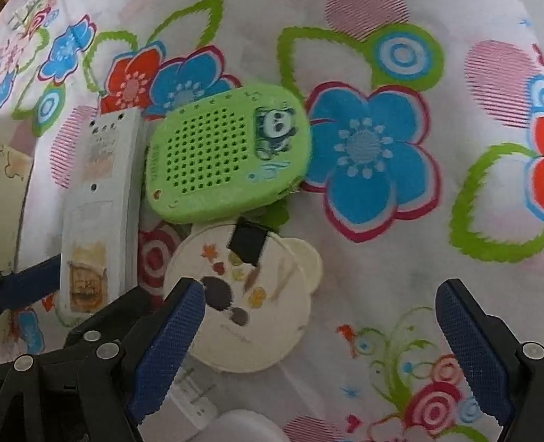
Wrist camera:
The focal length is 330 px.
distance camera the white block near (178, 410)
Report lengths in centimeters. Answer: Roughly 13.5 centimeters from the viewpoint.
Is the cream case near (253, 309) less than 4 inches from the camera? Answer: No.
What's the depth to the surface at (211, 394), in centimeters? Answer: The surface at (211, 394) sits about 15.6 centimeters away.
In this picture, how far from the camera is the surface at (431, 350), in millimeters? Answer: I'd estimate 134 millimeters.
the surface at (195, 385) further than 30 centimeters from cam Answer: No.
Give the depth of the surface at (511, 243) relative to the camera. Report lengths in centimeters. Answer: Estimated at 13.2 centimeters.
